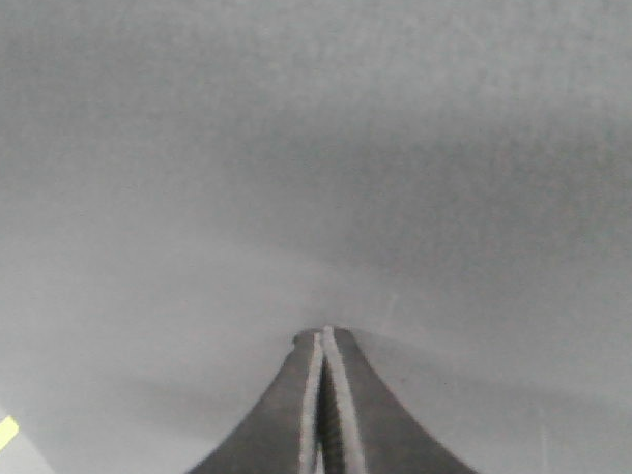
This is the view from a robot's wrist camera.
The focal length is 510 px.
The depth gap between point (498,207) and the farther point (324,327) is twenty-nine millimetres.
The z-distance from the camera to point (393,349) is one hundred eighteen millimetres.
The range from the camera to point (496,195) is eighty-eight millimetres.
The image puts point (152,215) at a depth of one hundred thirteen millimetres.
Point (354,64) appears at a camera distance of eighty-one millimetres.
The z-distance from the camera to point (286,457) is sixty-seven millimetres.
